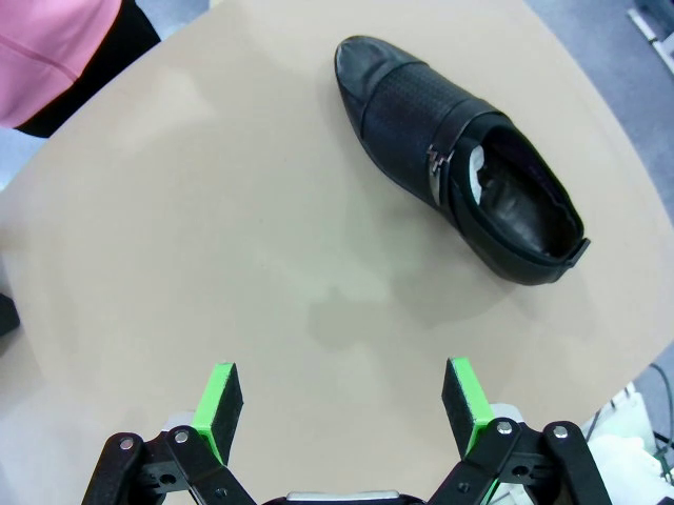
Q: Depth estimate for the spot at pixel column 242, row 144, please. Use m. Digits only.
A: 0.344
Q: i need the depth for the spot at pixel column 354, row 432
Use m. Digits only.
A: 0.323
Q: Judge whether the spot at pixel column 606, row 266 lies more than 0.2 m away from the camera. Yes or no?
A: yes
